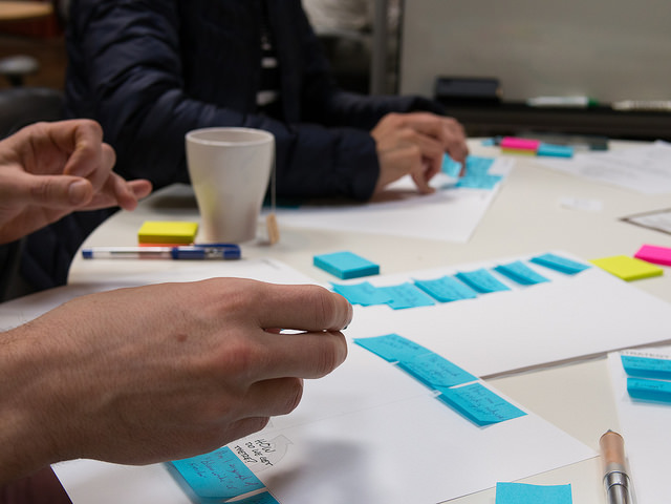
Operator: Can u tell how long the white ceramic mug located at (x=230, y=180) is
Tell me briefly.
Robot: Estimated 10.0 cm.
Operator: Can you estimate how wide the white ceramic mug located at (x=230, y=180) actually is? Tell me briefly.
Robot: I'd put it at 6.8 cm.
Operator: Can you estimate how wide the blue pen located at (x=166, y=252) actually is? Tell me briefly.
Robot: My estimate is 0.9 cm.
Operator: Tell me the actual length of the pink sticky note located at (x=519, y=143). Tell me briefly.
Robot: Somewhere around 4.8 cm.
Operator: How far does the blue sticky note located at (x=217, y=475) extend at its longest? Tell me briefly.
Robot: About 5.4 cm.
